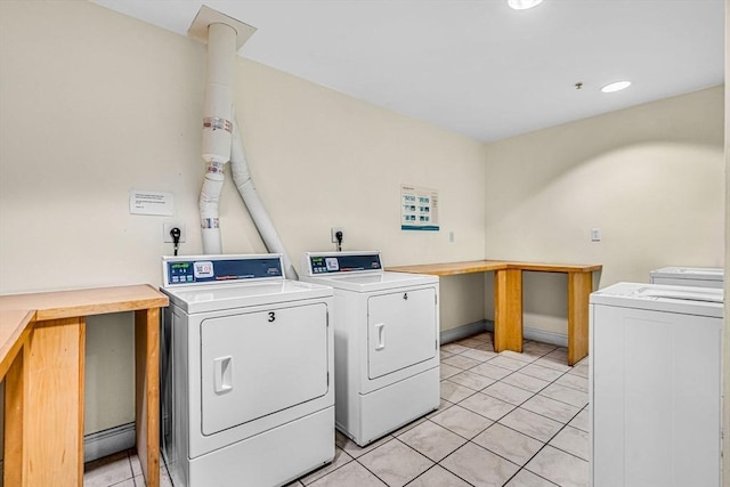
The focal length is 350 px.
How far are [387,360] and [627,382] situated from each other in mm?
1112

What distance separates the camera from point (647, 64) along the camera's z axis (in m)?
2.44

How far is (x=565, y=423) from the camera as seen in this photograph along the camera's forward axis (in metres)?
2.15

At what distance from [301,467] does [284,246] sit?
4.40 ft

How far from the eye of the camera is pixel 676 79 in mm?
2658

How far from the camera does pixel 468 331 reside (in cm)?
404

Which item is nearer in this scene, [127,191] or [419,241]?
[127,191]

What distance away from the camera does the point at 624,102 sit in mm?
3092

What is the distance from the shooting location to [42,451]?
1325 mm

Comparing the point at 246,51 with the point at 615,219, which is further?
the point at 615,219

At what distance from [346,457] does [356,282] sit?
93cm

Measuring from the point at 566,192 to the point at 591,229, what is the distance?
0.45 m

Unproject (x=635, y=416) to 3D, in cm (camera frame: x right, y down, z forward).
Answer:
(99, 64, 129)

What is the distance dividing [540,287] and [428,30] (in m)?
2.92

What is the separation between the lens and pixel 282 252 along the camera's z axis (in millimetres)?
2309

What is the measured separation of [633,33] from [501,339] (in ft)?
8.52

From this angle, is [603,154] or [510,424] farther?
[603,154]

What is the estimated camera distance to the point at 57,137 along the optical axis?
1.72 meters

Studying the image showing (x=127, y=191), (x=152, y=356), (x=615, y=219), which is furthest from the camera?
(x=615, y=219)

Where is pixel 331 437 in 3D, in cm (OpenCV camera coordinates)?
(-17, 97, 177)

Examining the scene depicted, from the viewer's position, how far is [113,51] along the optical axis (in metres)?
1.86

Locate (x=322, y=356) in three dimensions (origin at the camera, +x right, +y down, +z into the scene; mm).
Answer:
(-211, 556, 1735)

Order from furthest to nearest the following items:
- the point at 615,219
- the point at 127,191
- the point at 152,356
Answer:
the point at 615,219 > the point at 127,191 > the point at 152,356
